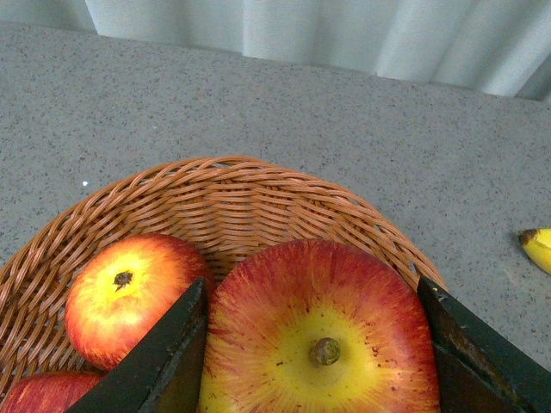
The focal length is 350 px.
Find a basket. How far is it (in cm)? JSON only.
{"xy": [234, 206], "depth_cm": 21.9}
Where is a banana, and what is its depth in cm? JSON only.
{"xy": [535, 241], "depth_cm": 25.0}
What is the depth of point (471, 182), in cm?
30.5
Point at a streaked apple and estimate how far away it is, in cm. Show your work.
Location: (318, 329)
Opposite edges: (209, 326), (427, 326)
Size in the image = 427 - 209 = 218 px
Real size ~ 5.4 cm
Distance = focal length * real size / size in the image = 350 * 5.4 / 218 = 8.7 cm
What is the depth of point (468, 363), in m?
0.073
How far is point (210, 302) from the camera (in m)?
0.093
